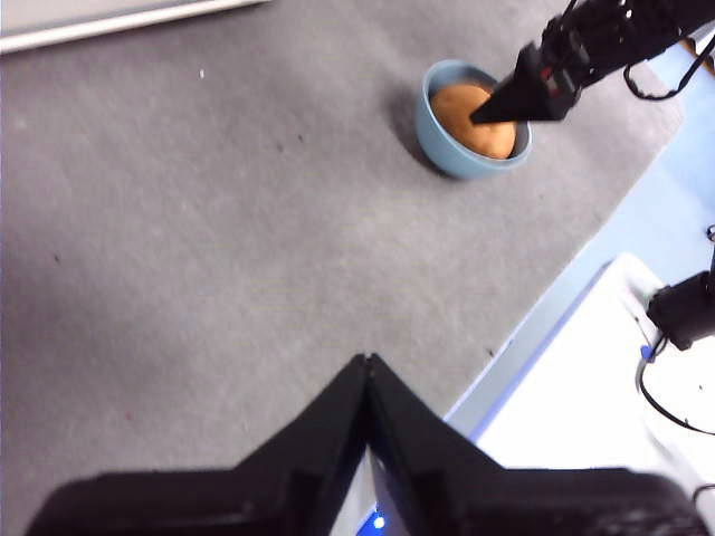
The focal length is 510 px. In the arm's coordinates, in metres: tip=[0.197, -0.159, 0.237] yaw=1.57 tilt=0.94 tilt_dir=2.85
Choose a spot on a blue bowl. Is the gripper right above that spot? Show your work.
Blue bowl: pixel (460, 162)
Spot straight below the gripper: (230, 495)
Offset right in the image ~ 0.164 m
Offset up in the image ~ 0.281 m
Image right, in the arm's axes = (cos(yaw), sin(yaw)) = (cos(1.57), sin(1.57)) = (0.001, 1.000)
Image up, in the arm's axes = (-sin(yaw), cos(yaw)) = (-1.000, 0.001)
Move = offset right * image right + offset up * image up = 0.164 * (0.001, 1.000) + 0.281 * (-1.000, 0.001) = (-0.281, 0.164) m
Target = tip + move = (0.197, -0.159) + (-0.281, 0.164) = (-0.084, 0.005) m
Distance to move = sqrt((-0.281)**2 + 0.164**2) = 0.325 m
Lined up (within 0.02 m)? 0.325 >= 0.02, so no
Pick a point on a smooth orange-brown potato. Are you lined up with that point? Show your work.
Smooth orange-brown potato: pixel (455, 101)
Spot straight below the gripper: (230, 495)
Offset right in the image ~ 0.155 m
Offset up in the image ~ 0.341 m
Image right, in the arm's axes = (cos(yaw), sin(yaw)) = (cos(1.57), sin(1.57)) = (0.001, 1.000)
Image up, in the arm's axes = (-sin(yaw), cos(yaw)) = (-1.000, 0.001)
Move = offset right * image right + offset up * image up = 0.155 * (0.001, 1.000) + 0.341 * (-1.000, 0.001) = (-0.341, 0.155) m
Target = tip + move = (0.197, -0.159) + (-0.341, 0.155) = (-0.144, -0.004) m
Distance to move = sqrt((-0.341)**2 + 0.155**2) = 0.375 m
Lined up (within 0.02 m)? 0.375 >= 0.02, so no
